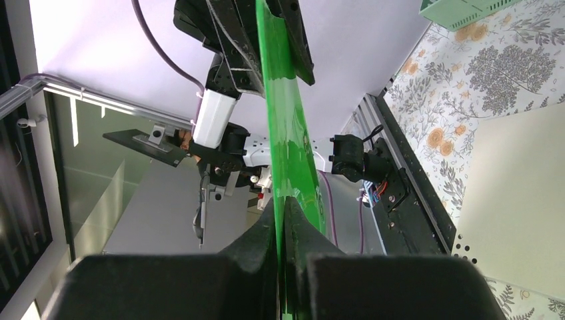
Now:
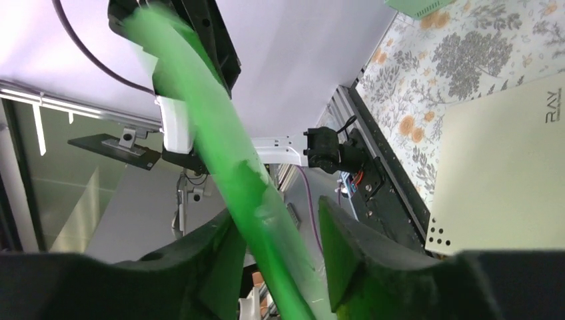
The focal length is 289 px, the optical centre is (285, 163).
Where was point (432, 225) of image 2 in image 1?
[457, 242]
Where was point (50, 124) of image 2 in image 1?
[83, 117]
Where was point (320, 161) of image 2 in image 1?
[345, 169]
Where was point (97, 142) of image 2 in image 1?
[129, 137]
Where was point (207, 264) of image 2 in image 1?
on the gripper
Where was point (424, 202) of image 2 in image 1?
[450, 217]
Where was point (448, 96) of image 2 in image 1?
[481, 110]
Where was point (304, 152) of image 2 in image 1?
[330, 158]
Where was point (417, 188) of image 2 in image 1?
[443, 202]
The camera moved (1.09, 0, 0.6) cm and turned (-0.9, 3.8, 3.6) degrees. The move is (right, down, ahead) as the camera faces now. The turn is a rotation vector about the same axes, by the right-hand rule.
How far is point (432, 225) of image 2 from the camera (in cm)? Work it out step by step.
In image 1: (457, 242)
Lens distortion: small
Without the rotation = (457, 242) rotated by (0.9, -3.8, -3.6) degrees = (436, 224)
Shift in x = 436 − 432 = 4 px, too small to triangulate
Depth by eye ≈ 44.3 cm
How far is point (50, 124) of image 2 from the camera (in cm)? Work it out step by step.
In image 1: (83, 117)
Lens distortion: small
Without the rotation = (83, 117) rotated by (0.9, -3.8, -3.6) degrees = (50, 124)
Shift in x = 50 − 50 = 0 px, too small to triangulate
Depth by eye ≈ 259.6 cm
